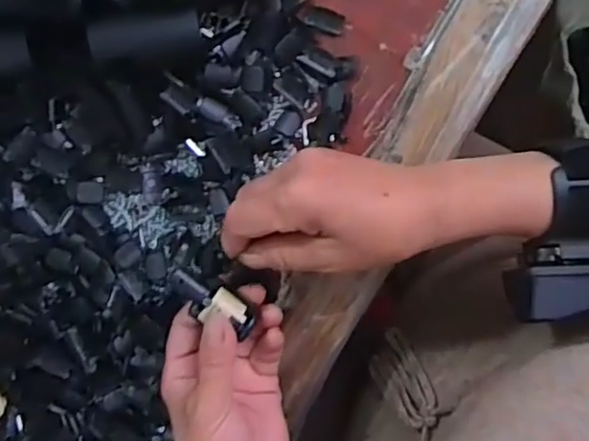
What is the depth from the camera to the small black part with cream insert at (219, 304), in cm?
33.5
